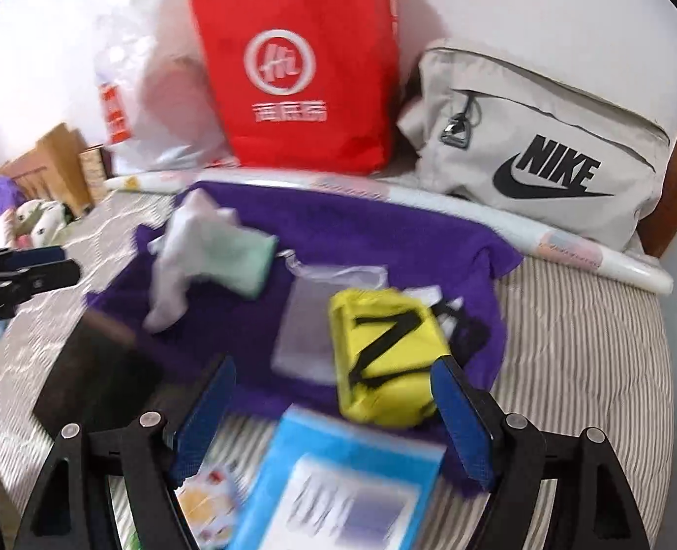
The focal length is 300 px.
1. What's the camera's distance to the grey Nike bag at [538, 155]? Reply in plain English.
23.4 cm, roughly.
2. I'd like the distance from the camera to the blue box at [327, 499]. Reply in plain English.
It's about 11.8 cm away.
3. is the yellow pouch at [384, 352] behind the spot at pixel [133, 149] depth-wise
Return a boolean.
false
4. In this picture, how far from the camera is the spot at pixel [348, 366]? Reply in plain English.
19.3 cm or so.
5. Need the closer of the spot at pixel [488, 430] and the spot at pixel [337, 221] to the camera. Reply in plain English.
The spot at pixel [488, 430], by the look of it.
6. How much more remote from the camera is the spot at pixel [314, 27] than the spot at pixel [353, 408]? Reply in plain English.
6.1 cm, approximately.
